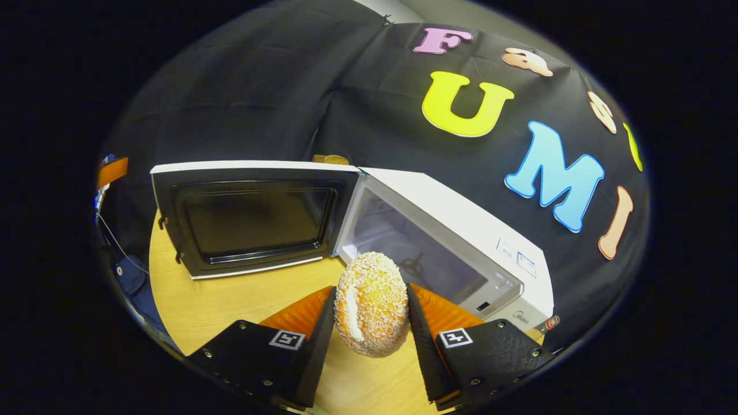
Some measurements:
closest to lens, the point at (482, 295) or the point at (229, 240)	the point at (482, 295)
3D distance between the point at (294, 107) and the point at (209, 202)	0.961 metres
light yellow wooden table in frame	yes
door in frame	yes
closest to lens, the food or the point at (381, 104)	the food
